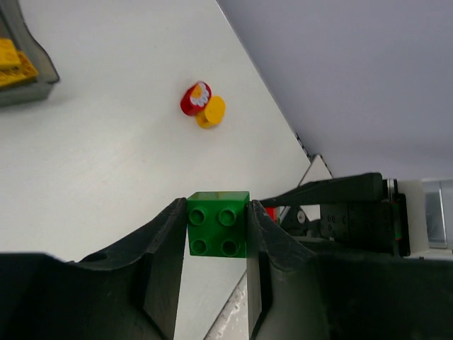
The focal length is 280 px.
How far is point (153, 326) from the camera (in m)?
0.08
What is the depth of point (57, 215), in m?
0.35
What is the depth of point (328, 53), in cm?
60.7
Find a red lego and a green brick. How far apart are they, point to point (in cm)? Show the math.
Red lego: pixel (197, 95), depth ≈ 49.7 cm
Green brick: pixel (216, 212), depth ≈ 13.8 cm
Offset across the image ≈ 16.6 cm
Depth offset = 49.7 - 13.8 = 35.9 cm
Straight-line distance = sqrt(offset across the image^2 + depth offset^2) = sqrt(16.6^2 + 35.9^2) = 39.6 cm
